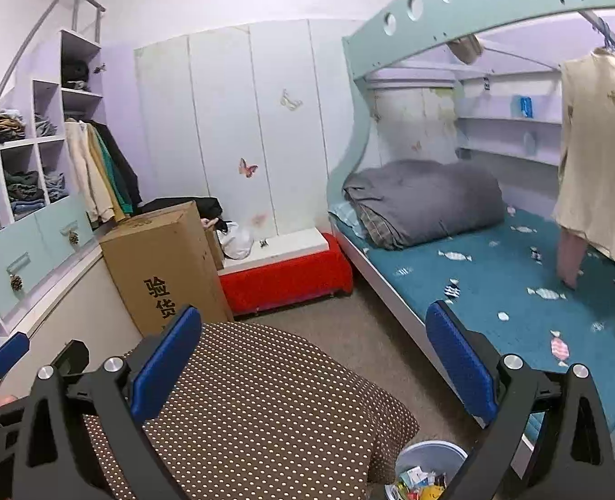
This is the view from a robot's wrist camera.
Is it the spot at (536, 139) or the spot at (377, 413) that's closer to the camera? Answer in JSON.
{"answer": "spot at (377, 413)"}
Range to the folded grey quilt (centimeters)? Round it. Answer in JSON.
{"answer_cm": 133}
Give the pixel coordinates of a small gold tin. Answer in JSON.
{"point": null}
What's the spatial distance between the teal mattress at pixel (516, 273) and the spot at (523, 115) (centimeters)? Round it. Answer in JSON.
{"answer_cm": 101}
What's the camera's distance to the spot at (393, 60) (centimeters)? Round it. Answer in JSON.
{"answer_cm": 105}
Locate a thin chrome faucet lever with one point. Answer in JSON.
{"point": null}
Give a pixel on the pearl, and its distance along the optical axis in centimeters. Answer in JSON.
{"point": null, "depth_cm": null}
